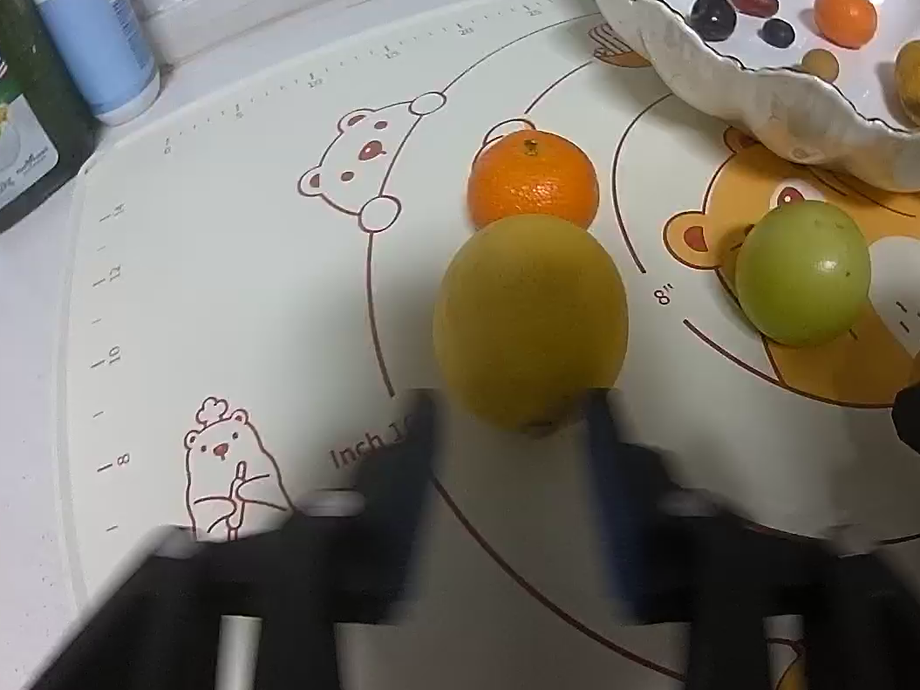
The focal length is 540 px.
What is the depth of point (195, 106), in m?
0.29
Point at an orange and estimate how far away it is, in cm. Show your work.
Position in the image: (533, 179)
Edge pixels: (468, 177), (596, 177)
Size in the image = 596 - 468 = 128 px
Physical size ≈ 4.5 cm
Distance from the camera = focal length × physical size / size in the image = 540 × 4.5 / 128 = 19.0 cm
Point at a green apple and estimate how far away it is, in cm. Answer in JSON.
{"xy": [803, 273], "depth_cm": 14.6}
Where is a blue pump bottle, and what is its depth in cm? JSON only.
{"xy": [86, 16], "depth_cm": 22.4}
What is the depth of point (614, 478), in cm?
8.5
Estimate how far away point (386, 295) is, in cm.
19.2
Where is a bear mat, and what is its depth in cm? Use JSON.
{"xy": [239, 286], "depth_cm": 19.8}
